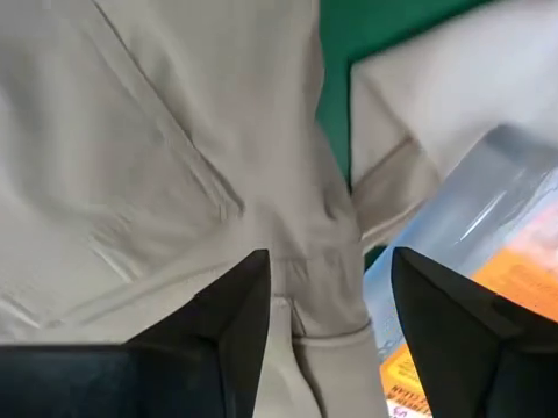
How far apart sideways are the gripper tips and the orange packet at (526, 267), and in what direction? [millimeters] right by 83 millimeters
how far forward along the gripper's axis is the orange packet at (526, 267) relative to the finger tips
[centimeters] 3.6 centimeters
